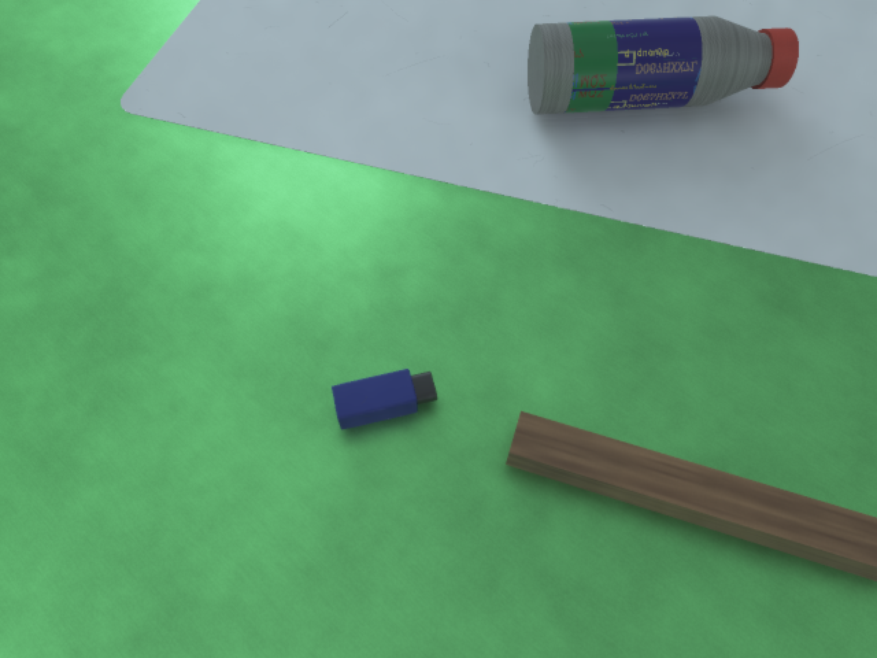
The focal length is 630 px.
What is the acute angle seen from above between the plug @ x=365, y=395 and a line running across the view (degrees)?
~14 degrees.
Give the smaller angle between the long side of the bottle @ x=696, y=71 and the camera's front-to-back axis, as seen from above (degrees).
~86 degrees.
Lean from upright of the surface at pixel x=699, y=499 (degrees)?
~90 degrees.
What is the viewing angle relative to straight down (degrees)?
~30 degrees.
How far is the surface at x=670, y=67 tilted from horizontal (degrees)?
~57 degrees.
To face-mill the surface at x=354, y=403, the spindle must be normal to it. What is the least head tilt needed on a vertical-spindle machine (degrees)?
~0 degrees.
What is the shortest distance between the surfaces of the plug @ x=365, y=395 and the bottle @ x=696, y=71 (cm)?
~16.0 cm.
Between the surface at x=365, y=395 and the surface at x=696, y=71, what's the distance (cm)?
~23.4 cm.
